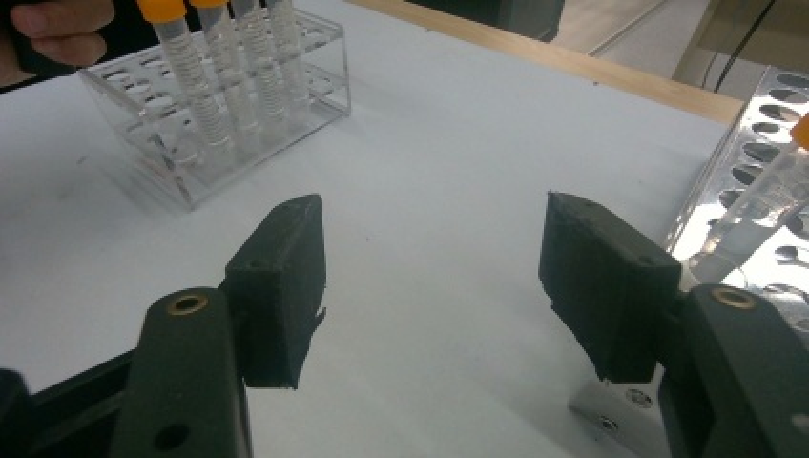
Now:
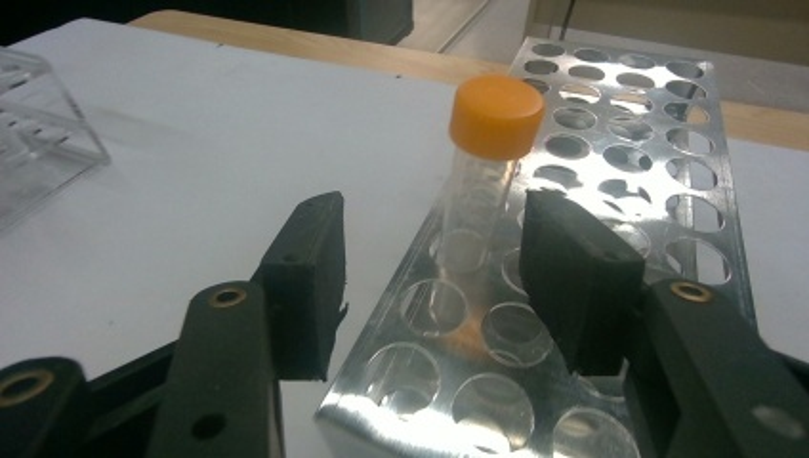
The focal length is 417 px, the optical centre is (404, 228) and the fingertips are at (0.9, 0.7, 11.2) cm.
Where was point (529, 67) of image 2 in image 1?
[773, 95]
